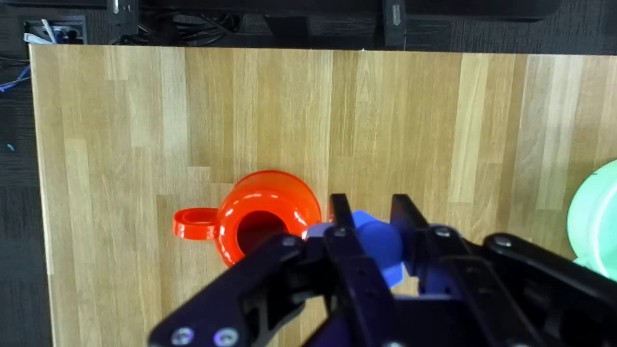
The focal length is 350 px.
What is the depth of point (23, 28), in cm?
116.2
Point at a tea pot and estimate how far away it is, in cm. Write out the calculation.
Position in the image: (277, 190)
Endpoints: (193, 240), (311, 189)
Apparent size = sqrt((311 - 193)^2 + (240 - 189)^2) = 129 px
Physical size ≈ 13.2 cm
Distance = focal length * physical size / apparent size = 350 * 13.2 / 129 = 35.8 cm
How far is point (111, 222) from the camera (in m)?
0.431
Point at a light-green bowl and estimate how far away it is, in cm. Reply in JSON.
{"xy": [590, 217], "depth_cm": 34.5}
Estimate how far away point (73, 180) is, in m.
0.424
